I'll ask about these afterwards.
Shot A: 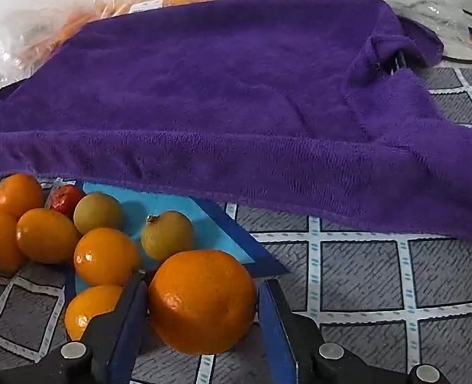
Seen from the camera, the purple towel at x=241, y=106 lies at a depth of 21 centimeters.
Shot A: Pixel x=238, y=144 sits 15 centimeters from the camera.
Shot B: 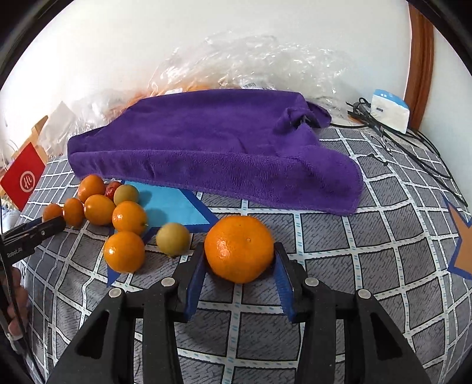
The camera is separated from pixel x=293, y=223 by 14 centimeters.
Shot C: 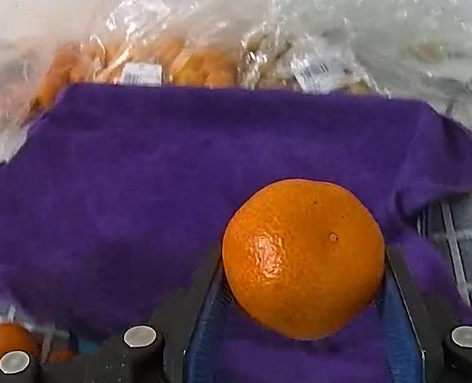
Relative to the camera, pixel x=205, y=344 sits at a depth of 8 centimeters.
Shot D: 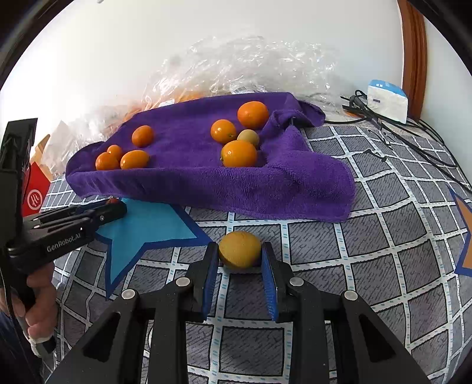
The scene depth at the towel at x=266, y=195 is 13 centimeters.
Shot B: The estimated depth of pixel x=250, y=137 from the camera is 21 centimeters.
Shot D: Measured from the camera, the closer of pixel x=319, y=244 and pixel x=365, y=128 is pixel x=319, y=244.
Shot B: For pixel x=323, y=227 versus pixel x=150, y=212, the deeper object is pixel x=150, y=212.
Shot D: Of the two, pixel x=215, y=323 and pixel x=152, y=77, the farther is pixel x=152, y=77.
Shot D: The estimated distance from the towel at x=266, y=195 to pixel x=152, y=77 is 42 centimeters.
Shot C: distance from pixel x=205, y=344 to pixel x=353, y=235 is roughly 4 centimeters
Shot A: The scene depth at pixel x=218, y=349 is 10 centimeters.
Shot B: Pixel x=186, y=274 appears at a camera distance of 8 centimeters.
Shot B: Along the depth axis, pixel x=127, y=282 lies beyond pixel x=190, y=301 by 4 centimeters.
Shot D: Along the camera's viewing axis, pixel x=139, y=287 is 12 centimeters out.
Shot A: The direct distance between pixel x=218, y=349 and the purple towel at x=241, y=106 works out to 15 centimeters.
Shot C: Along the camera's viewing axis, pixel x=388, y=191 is 26 centimeters out.
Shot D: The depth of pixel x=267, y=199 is 13 centimeters.
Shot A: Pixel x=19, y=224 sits 16 centimeters from the camera.
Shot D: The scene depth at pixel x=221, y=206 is 15 centimeters.
